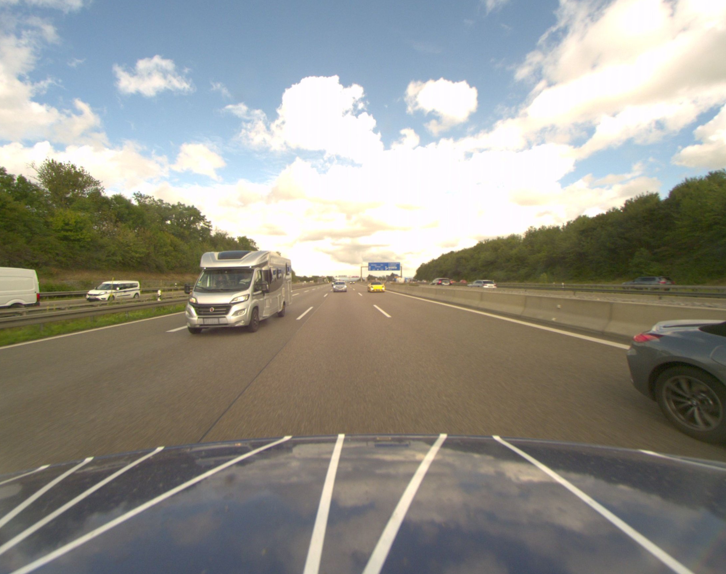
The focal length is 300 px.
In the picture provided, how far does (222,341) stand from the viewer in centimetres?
840

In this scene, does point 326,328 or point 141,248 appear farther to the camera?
point 141,248

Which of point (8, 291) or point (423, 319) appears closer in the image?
point (423, 319)

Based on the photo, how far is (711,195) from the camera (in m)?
42.8

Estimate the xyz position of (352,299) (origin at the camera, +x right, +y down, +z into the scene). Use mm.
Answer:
(-966, 1003, 23863)

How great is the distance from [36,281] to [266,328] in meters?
14.2

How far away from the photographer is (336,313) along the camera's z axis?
15.1 metres

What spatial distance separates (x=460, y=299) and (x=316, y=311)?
26.6 ft

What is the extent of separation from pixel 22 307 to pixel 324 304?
16138 millimetres

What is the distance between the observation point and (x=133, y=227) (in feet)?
153

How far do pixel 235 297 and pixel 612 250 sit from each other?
7188 centimetres

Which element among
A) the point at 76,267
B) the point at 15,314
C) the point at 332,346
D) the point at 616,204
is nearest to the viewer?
the point at 332,346

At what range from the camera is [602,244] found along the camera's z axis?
60.2 meters

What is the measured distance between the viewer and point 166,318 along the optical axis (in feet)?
48.2

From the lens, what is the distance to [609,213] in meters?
65.2

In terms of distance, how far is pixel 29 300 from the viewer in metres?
14.1

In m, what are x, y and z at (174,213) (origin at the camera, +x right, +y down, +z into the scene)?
(-40.94, -15.78, 62.03)

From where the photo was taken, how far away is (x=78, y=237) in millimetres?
30873

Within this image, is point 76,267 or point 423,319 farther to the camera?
point 76,267

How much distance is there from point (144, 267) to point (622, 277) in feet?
259

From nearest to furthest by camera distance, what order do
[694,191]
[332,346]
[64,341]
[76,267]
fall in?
[332,346] → [64,341] → [76,267] → [694,191]

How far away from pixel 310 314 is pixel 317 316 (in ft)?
3.04

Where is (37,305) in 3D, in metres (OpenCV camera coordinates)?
(-17.10, 0.96, 14.57)
